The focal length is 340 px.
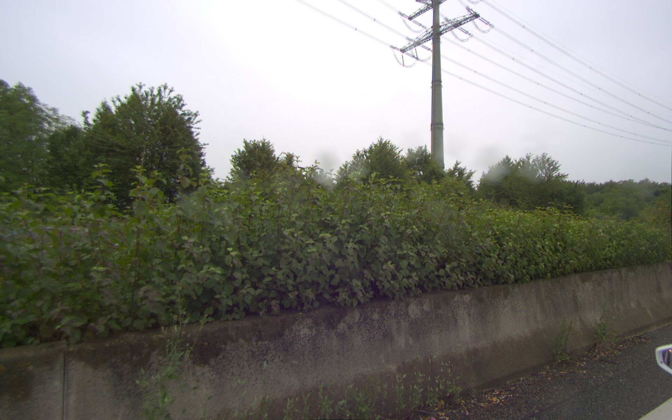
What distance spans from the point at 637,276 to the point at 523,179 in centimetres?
3948

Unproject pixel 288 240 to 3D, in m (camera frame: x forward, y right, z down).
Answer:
(2.75, -0.39, 0.21)

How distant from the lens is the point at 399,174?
30.4 meters

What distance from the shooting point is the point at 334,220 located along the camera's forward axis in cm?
271

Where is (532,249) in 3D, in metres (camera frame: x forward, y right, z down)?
(3.64, 2.05, 0.38)

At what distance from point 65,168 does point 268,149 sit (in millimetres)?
15661

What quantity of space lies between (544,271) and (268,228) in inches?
117

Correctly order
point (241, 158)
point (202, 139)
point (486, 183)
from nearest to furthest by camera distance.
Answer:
point (202, 139) < point (241, 158) < point (486, 183)

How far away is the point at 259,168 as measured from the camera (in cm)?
2925

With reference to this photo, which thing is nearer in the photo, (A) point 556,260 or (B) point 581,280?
(A) point 556,260

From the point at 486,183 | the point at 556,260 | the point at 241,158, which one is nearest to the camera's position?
the point at 556,260

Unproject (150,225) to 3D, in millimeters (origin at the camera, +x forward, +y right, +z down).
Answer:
(2258, -1233, 80)

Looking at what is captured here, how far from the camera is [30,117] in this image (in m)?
21.6

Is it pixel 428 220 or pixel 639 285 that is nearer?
pixel 428 220

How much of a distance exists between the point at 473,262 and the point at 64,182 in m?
28.6

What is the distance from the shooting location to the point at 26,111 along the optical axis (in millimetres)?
22130

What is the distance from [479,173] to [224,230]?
5841 cm

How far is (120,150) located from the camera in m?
26.0

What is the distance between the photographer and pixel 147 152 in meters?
24.3

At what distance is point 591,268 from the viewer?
4.45 m

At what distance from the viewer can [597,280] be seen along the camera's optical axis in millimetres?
4468

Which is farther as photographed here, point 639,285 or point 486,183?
point 486,183

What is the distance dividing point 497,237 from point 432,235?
957 mm
